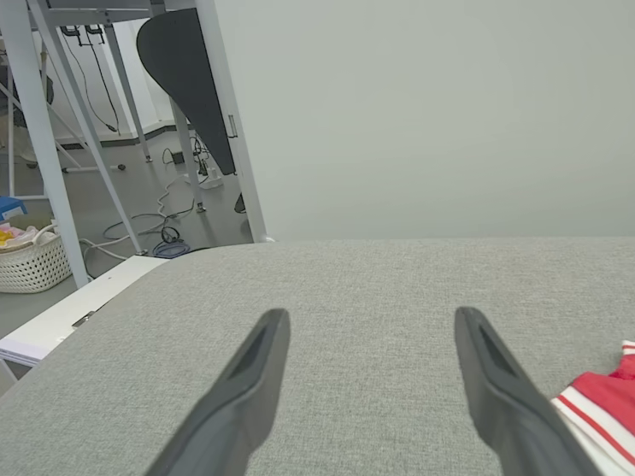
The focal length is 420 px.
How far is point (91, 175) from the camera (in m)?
2.34
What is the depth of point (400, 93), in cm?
58.8
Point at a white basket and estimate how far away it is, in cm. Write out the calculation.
Pixel: (26, 270)
Opposite edges: (12, 250), (26, 293)
Size in pixels = √((26 - 12)² + (293 - 250)²) = 45 px
Physical size ≈ 12.8 cm
Depth = focal length · physical size / size in pixels = 420 · 12.8 / 45 = 119.5 cm
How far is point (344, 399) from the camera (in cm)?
25.5
